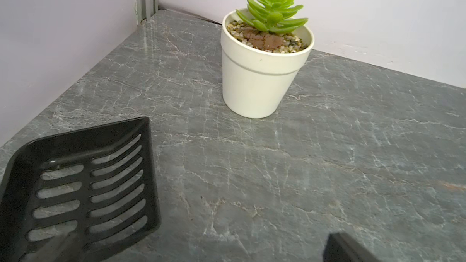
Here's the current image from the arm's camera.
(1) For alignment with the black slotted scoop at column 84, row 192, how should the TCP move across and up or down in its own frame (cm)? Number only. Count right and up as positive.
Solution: (-9.3, -7.3)
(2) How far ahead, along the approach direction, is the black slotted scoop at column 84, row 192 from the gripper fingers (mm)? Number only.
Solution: 97
